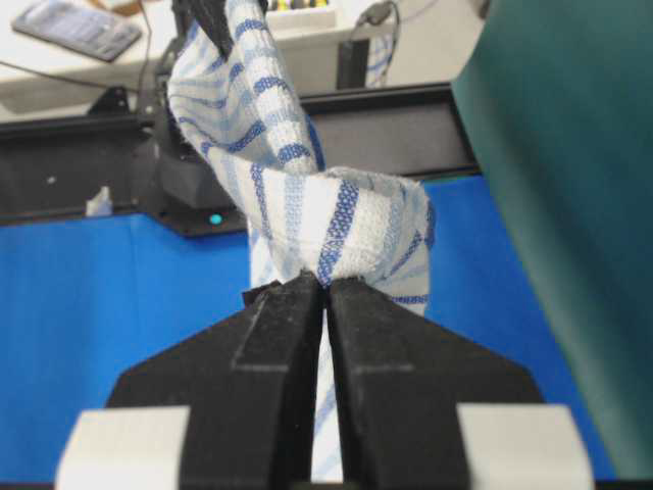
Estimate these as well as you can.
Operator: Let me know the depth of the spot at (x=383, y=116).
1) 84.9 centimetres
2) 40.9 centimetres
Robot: 1) 84.9 centimetres
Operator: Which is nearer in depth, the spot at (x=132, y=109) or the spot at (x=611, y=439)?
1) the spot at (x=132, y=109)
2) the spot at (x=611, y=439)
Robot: 2) the spot at (x=611, y=439)
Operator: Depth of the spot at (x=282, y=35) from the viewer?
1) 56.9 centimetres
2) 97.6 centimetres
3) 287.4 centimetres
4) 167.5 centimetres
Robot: 2) 97.6 centimetres
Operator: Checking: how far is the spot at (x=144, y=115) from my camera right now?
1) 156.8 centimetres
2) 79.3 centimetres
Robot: 2) 79.3 centimetres
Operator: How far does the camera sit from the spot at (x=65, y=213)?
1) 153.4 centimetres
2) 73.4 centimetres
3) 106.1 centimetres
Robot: 2) 73.4 centimetres
